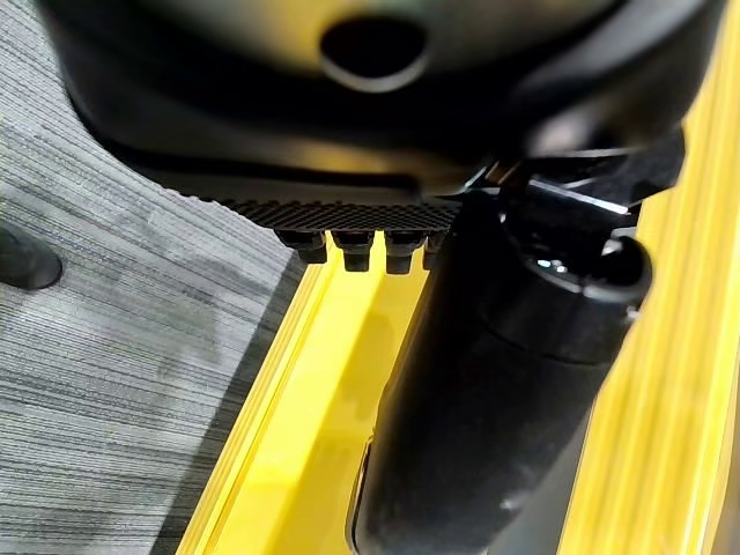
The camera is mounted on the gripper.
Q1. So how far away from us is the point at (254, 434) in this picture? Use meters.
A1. The point at (254, 434) appears at a camera distance of 0.410 m.

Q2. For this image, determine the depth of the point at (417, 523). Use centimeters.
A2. The point at (417, 523) is at a depth of 7.8 cm.

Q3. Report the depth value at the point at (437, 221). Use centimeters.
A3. In this image, the depth of the point at (437, 221) is roughly 8.4 cm.

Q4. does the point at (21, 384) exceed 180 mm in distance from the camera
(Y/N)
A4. Y.

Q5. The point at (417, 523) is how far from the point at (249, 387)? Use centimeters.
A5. The distance separating the point at (249, 387) and the point at (417, 523) is roughly 58.4 cm.

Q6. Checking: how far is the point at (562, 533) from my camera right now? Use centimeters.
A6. From the lens, the point at (562, 533) is about 17.9 cm away.

